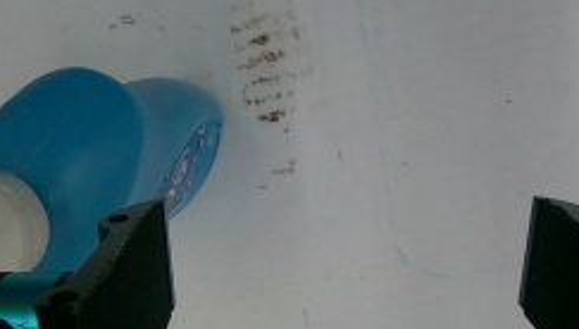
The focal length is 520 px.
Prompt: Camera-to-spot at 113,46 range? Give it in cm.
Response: 31.8 centimeters

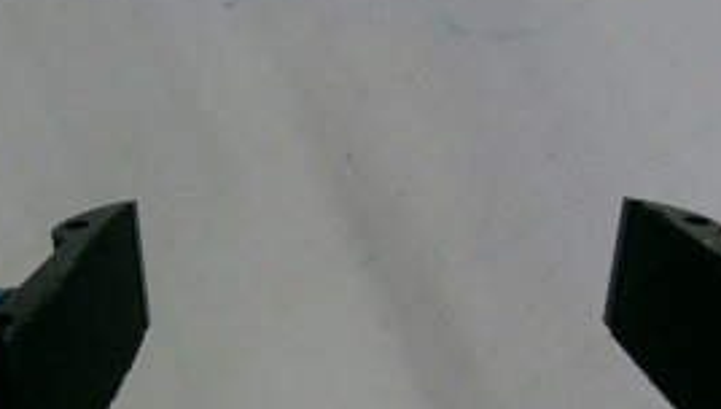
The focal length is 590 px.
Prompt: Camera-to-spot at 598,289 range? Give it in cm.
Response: 25.3 centimeters

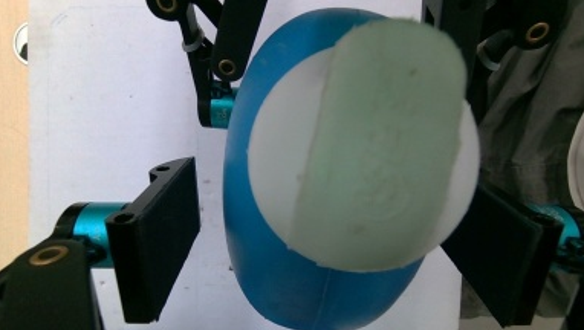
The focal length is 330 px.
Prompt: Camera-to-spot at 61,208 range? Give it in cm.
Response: 38.1 centimeters

